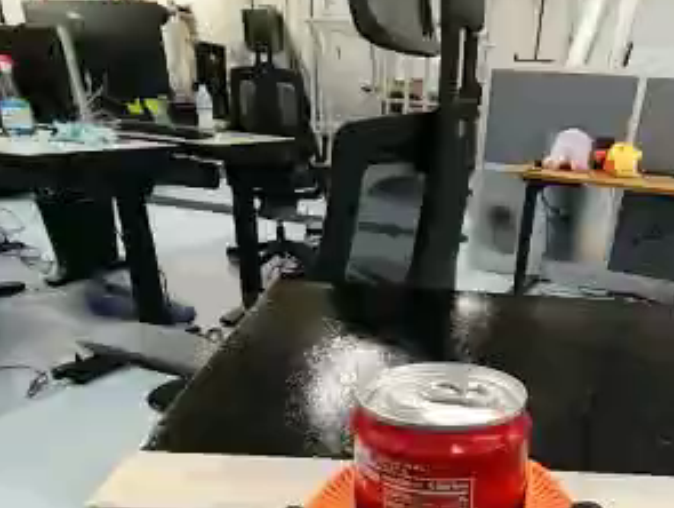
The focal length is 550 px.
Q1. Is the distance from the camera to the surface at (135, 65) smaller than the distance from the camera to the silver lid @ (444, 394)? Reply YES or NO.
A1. NO

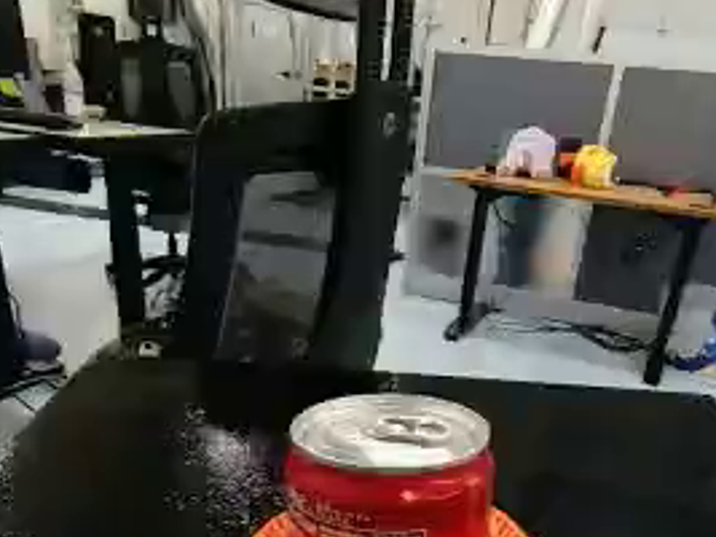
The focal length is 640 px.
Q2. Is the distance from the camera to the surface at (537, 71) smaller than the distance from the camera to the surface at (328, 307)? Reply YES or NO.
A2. NO

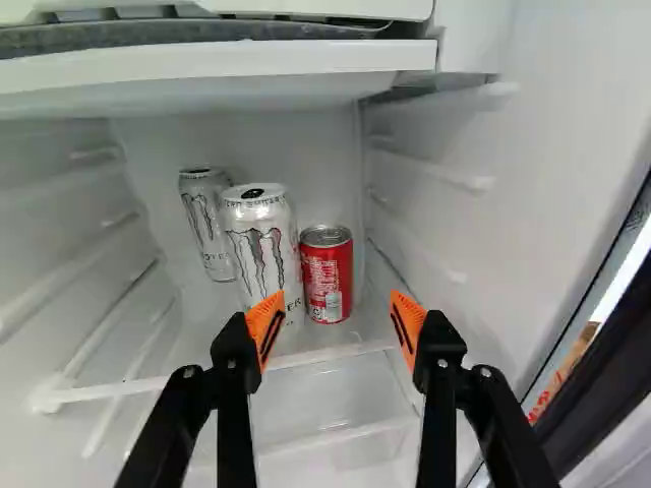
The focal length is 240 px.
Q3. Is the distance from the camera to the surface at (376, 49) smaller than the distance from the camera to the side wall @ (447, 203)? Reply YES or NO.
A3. YES

